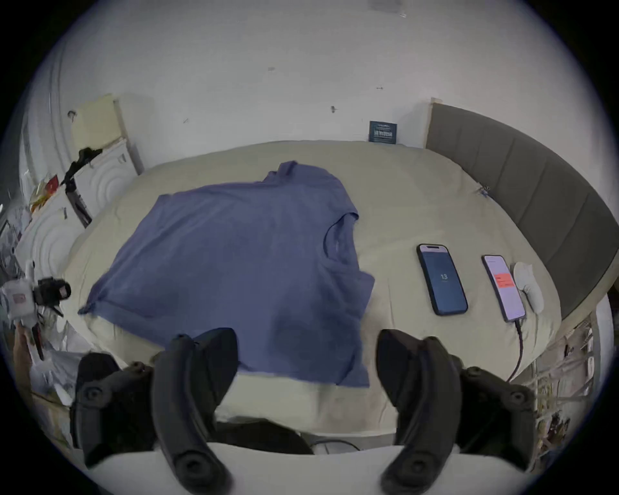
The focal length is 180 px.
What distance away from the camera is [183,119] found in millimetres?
855

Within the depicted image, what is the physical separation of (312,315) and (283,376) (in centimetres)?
9.5

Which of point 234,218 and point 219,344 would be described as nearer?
point 219,344

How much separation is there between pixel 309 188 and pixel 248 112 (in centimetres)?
85.4

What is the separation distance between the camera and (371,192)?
18.27 inches

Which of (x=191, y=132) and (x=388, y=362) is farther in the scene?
(x=191, y=132)

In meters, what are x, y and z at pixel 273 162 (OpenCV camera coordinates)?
(-0.145, -0.337, 0.668)

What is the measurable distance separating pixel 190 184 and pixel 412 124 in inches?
49.39

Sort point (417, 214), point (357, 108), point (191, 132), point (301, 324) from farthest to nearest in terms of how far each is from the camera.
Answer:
point (191, 132) → point (357, 108) → point (417, 214) → point (301, 324)

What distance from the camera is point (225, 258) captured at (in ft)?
1.078

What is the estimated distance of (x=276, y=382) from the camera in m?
0.191

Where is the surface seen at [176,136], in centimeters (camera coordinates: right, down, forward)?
(-97.3, -81.5, 93.5)

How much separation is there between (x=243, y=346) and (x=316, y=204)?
1.114 ft

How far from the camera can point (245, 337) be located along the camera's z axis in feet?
0.758

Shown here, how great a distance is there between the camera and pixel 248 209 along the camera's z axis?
435 millimetres

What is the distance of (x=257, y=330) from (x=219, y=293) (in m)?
0.097

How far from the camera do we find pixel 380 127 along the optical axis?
0.912m

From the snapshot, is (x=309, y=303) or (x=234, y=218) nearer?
(x=309, y=303)

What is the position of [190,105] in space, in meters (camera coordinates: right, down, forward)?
(-0.793, -0.941, 0.794)

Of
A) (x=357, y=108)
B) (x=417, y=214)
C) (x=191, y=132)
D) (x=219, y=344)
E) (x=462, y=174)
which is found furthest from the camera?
(x=191, y=132)

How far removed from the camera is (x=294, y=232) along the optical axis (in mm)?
371

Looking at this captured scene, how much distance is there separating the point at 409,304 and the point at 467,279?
14.8 cm

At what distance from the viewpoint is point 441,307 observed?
23.3 cm
